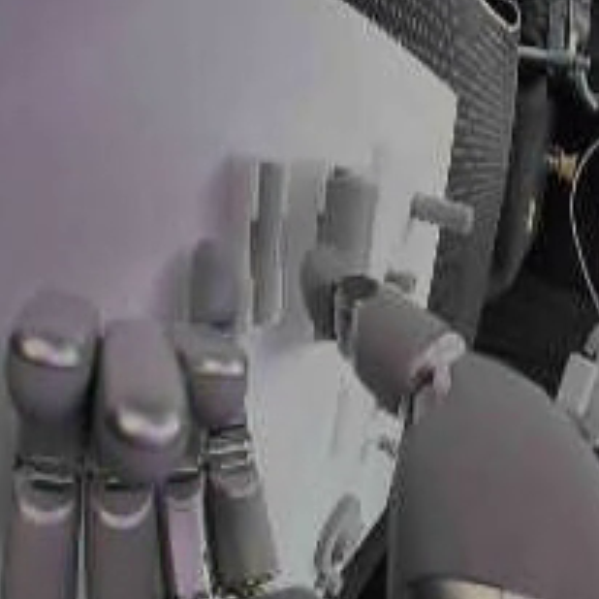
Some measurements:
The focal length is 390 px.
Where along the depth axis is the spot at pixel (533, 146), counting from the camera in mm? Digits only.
1115
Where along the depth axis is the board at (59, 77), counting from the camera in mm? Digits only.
88
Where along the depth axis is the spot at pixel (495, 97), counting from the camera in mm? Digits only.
466
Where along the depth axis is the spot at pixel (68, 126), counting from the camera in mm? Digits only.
93
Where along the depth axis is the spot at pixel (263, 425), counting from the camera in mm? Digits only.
193
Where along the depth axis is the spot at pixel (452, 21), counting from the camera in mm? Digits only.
302
